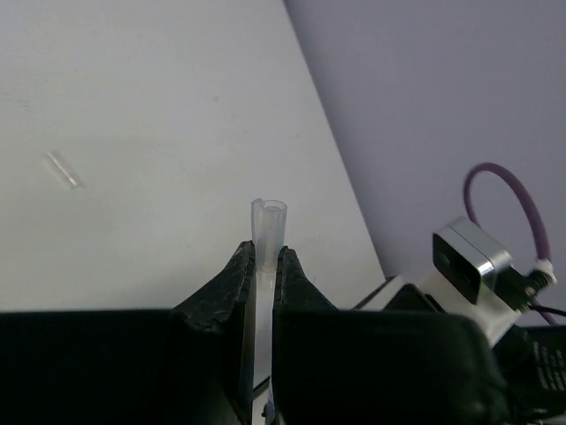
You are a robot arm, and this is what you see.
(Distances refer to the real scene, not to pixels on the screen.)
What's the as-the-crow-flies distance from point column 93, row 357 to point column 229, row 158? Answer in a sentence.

Point column 93, row 357 and point column 229, row 158 are 49.7 centimeters apart.

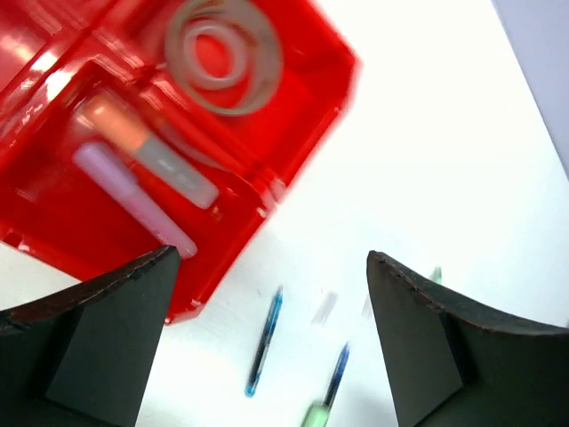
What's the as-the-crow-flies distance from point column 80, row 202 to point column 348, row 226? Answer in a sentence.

Point column 80, row 202 and point column 348, row 226 are 26.5 centimeters apart.

